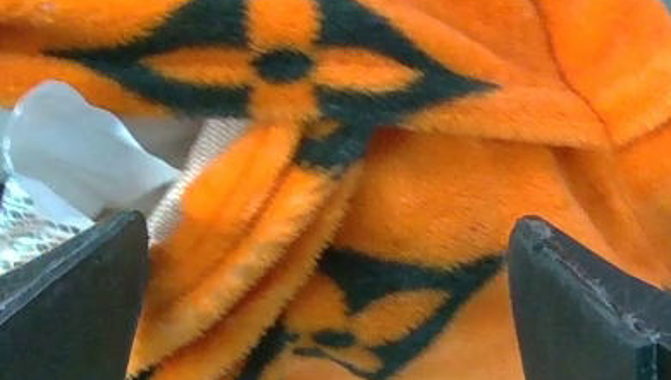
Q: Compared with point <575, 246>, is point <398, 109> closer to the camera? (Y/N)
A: N.
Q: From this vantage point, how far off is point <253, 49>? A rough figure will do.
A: Close to 14cm.
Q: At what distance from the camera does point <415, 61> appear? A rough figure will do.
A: 15cm, roughly.
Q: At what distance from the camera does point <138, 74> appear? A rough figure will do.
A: Looks like 14cm.
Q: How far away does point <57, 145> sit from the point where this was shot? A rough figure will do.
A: Approximately 15cm.
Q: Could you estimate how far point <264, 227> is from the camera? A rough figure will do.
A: Depth: 15cm.
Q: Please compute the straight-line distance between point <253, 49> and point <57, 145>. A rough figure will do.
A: 5cm or so.
